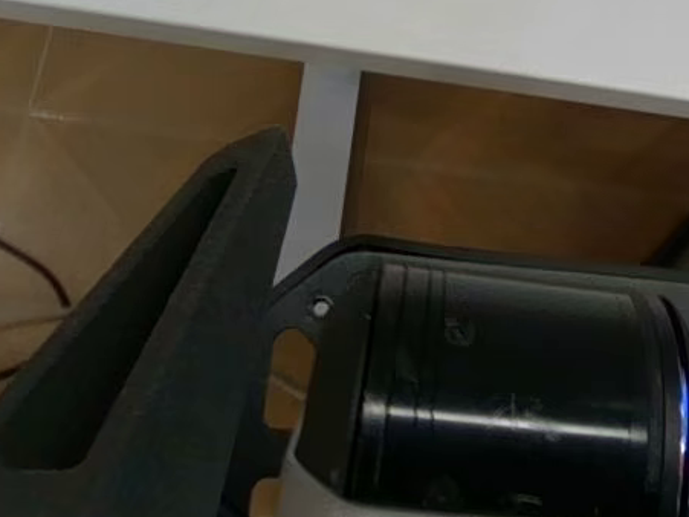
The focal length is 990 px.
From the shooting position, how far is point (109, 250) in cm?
113.8

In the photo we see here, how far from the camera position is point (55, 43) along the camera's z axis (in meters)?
1.19

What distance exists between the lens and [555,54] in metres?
0.37

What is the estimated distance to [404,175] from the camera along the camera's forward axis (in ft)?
3.64

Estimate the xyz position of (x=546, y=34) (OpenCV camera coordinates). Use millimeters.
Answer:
(77, -87, 374)

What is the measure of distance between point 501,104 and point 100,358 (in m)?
1.06

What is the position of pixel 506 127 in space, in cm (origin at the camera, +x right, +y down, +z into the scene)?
(18.4, -14.9, 111.7)

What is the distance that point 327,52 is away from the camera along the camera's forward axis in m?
0.38

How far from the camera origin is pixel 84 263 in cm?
113.4

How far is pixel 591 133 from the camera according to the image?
111.2cm

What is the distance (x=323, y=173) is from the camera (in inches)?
42.94

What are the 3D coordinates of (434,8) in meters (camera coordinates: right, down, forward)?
(0.034, -0.096, 0.377)

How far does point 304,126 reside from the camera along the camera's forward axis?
3.624ft
